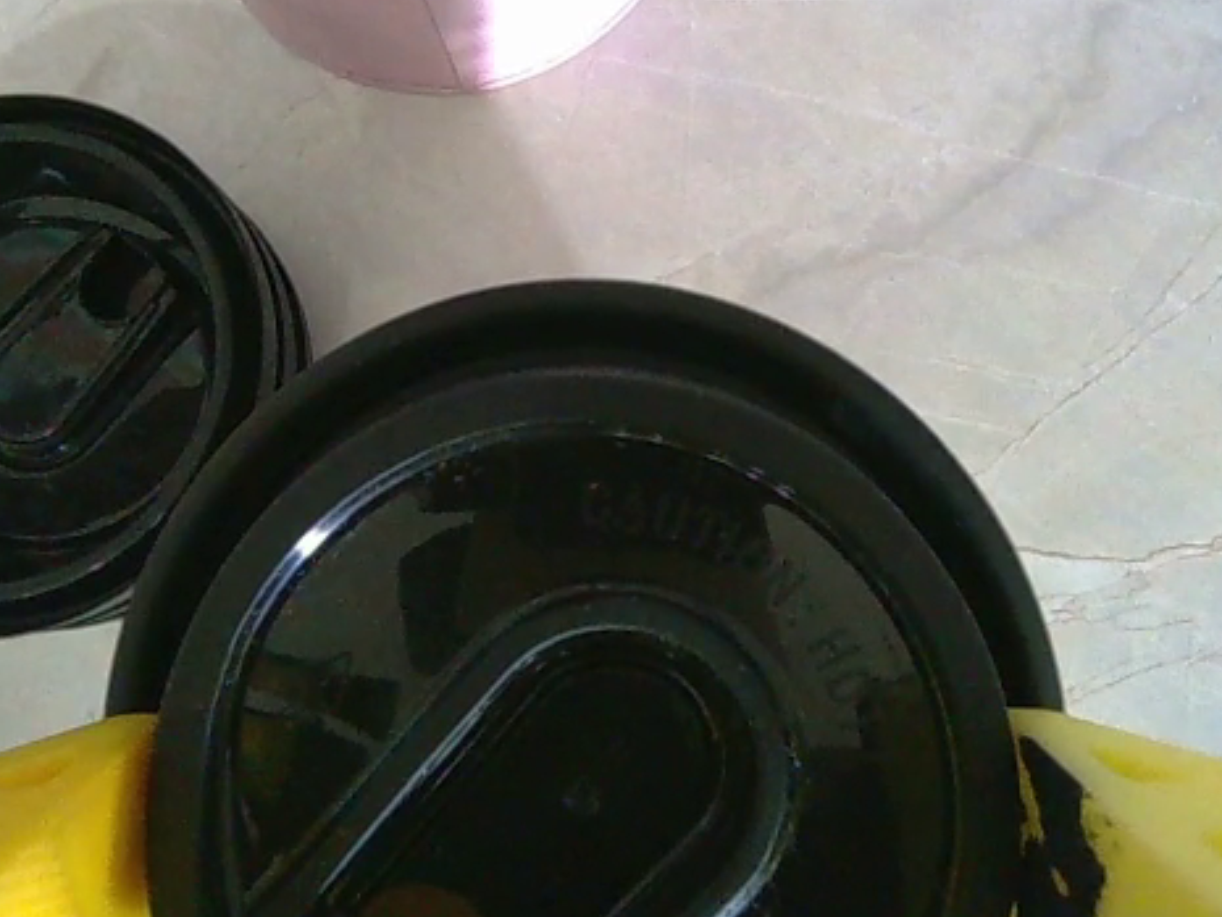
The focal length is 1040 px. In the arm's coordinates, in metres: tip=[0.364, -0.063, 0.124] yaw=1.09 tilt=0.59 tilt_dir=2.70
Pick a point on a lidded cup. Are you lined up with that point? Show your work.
Lidded cup: pixel (579, 642)
Spot straight below the gripper: (582, 771)
Error right in the picture ~ 0.000 m
Error up in the picture ~ 0.013 m
Picture right, in the arm's axes = (cos(yaw), sin(yaw)) = (cos(1.09), sin(1.09)) = (0.462, 0.887)
Picture up, in the arm's axes = (-sin(yaw), cos(yaw)) = (-0.887, 0.462)
Move = error right * picture right + error up * picture up = 0.000 * (0.462, 0.887) + 0.013 * (-0.887, 0.462) = (-0.012, 0.006) m
Target = tip + move = (0.364, -0.063) + (-0.012, 0.006) = (0.352, -0.057) m
Distance to move = sqrt((-0.012)**2 + 0.006**2) = 0.013 m
Lined up (within 0.02 m)? 0.013 < 0.02, so yes
